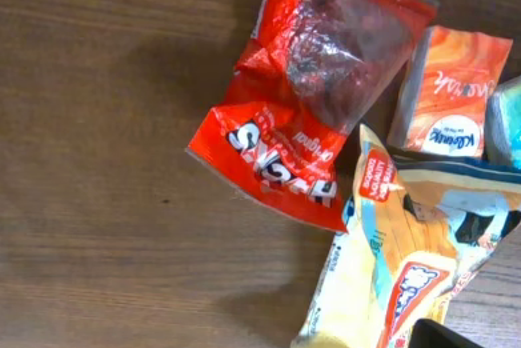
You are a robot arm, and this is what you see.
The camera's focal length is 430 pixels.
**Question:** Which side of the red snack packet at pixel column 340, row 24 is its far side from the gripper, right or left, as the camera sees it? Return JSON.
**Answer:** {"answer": "right"}

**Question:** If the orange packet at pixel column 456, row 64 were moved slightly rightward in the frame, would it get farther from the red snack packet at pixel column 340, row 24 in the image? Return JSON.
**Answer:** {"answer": "yes"}

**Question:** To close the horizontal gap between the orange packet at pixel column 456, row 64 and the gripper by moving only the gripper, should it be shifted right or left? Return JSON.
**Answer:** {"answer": "right"}

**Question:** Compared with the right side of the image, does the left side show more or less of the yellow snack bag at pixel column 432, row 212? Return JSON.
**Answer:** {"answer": "less"}

